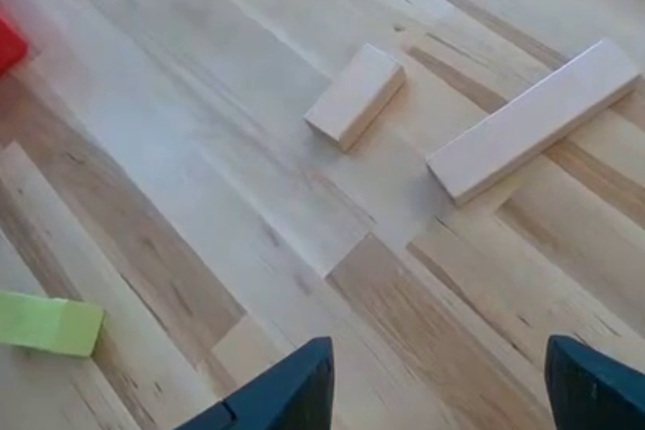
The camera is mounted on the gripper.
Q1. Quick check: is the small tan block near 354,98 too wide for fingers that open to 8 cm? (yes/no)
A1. No.

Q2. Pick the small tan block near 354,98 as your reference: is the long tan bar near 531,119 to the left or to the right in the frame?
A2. Right.

